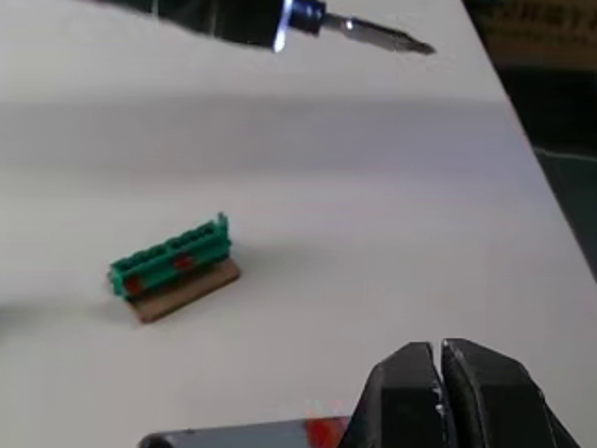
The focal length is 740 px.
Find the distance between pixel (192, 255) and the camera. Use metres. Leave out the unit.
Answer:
0.277
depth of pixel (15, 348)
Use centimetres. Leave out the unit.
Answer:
25.8
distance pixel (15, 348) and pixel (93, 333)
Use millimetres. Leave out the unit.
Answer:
26
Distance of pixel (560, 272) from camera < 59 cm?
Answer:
yes
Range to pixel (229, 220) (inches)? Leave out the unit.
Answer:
12.2
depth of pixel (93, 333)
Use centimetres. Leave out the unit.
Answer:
26.4
